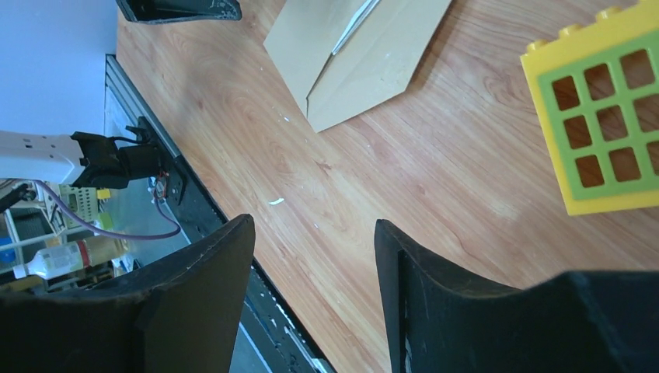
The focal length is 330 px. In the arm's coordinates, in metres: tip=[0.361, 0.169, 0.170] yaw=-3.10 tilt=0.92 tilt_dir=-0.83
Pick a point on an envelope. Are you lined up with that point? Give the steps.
Envelope: pixel (339, 81)
Where the gripper would land if it went straight down: (447, 173)
Offset right in the image ≈ -0.110 m
Offset up in the image ≈ 0.076 m
Image right, in the arm's axes = (cos(yaw), sin(yaw)) = (cos(-3.10), sin(-3.10)) = (-0.999, -0.042)
Image up, in the arm's axes = (-sin(yaw), cos(yaw)) = (0.042, -0.999)
Move = offset right × image right + offset up × image up = -0.110 × (-0.999, -0.042) + 0.076 × (0.042, -0.999) = (0.113, -0.071) m
New position = tip + move = (0.361, 0.169) + (0.113, -0.071) = (0.474, 0.098) m
Distance to move = √(0.113² + (-0.071)²) = 0.133 m
Lined up (within 0.02 m)? 0.133 ≥ 0.02, so no
